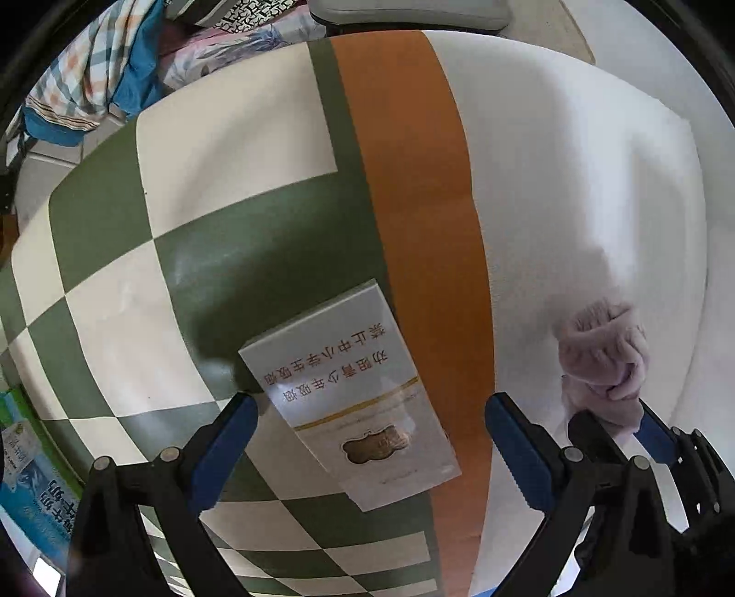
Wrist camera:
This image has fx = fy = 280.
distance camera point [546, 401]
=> 12.6 centimeters
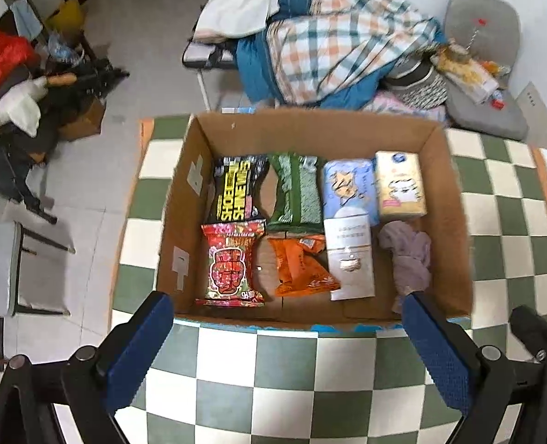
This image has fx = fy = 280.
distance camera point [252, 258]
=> 37.9 centimeters
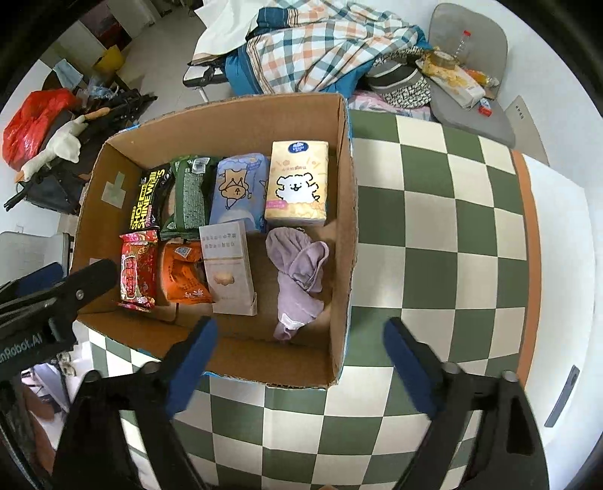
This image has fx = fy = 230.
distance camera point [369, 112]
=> 29.2 centimeters
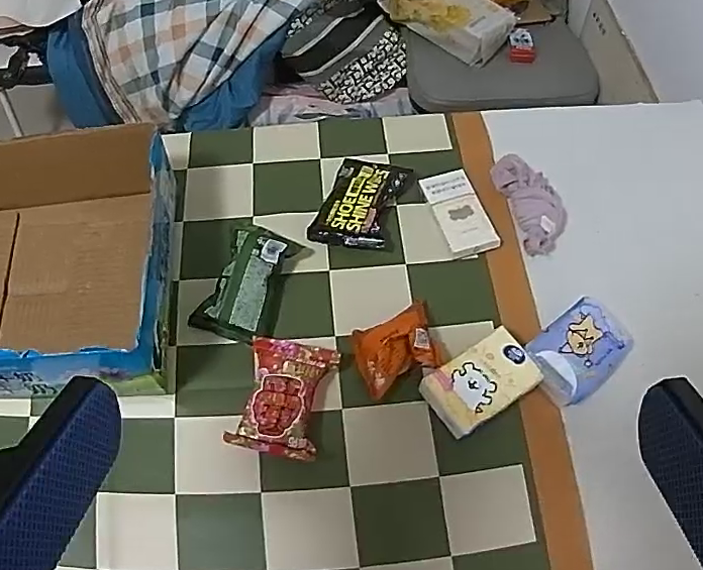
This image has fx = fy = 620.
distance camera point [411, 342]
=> 56.2 centimeters
